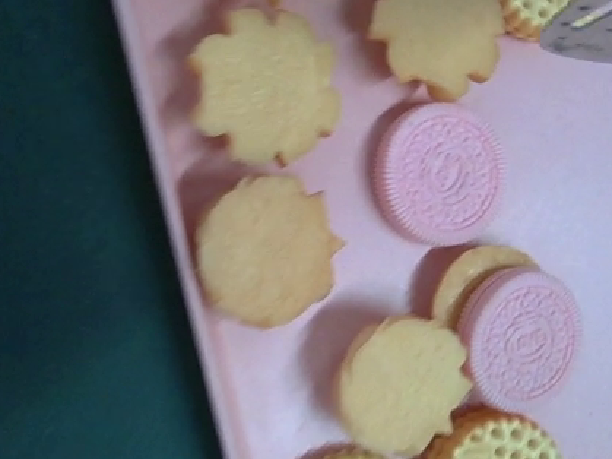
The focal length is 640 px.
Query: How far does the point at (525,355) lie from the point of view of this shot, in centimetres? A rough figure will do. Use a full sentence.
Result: Measured from the camera, the point at (525,355) is 20 centimetres away.
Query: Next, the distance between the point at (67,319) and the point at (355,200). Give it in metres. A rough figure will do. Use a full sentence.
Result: A string stretched from the point at (67,319) to the point at (355,200) would measure 0.09 metres.
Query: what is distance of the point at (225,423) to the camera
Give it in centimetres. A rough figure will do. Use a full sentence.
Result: The range from the camera to the point at (225,423) is 17 centimetres.
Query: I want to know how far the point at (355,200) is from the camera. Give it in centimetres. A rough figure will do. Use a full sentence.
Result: The point at (355,200) lies at roughly 19 centimetres from the camera.
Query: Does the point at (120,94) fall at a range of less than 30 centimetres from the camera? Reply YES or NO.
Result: YES
